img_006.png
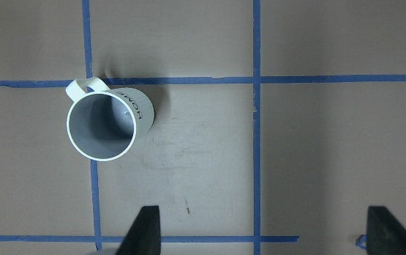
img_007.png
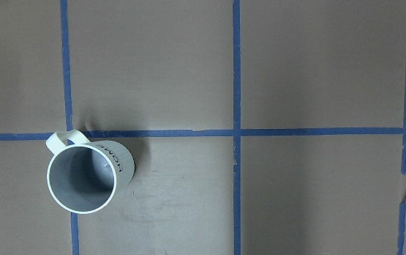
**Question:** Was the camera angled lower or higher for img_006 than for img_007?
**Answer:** Lower

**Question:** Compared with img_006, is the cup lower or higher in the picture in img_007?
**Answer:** Lower

